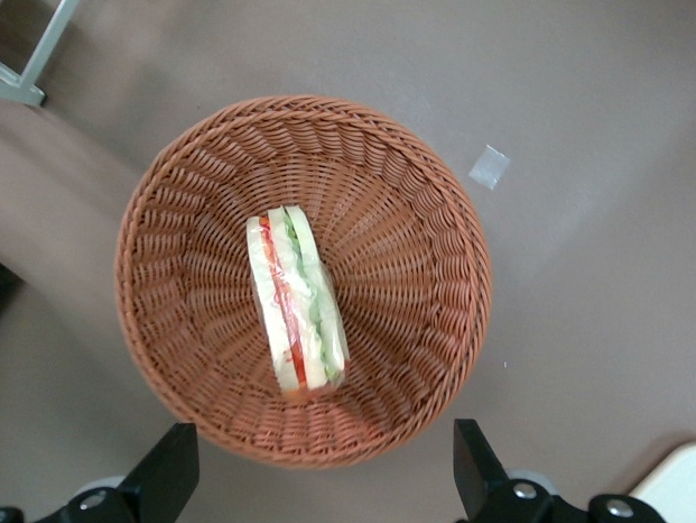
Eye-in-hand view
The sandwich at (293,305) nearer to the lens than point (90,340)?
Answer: Yes
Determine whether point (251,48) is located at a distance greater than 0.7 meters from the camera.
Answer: No
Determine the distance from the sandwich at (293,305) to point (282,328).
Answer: Approximately 0.017 meters
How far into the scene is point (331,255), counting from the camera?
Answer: Approximately 0.370 meters
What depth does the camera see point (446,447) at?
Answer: Approximately 0.408 meters
